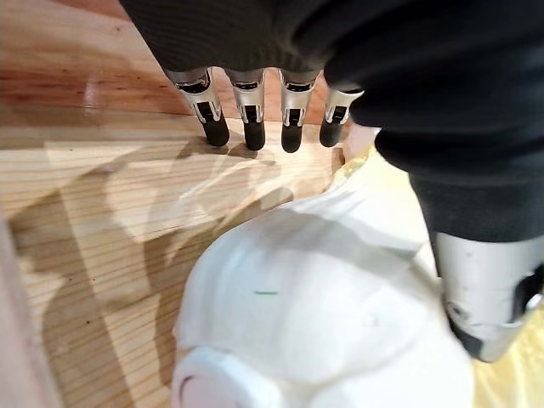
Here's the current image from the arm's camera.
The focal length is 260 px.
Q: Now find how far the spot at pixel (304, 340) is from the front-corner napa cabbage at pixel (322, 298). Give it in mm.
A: approx. 15 millimeters
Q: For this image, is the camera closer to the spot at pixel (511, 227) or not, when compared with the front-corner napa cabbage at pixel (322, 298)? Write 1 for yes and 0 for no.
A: 1
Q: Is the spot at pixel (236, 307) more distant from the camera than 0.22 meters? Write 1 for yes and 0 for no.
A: 0
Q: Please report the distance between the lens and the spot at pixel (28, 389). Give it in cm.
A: approx. 7.6 centimeters
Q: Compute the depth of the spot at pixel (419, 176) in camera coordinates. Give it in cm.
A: approx. 6.5 centimeters
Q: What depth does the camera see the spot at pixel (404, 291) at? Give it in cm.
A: approx. 10.3 centimeters
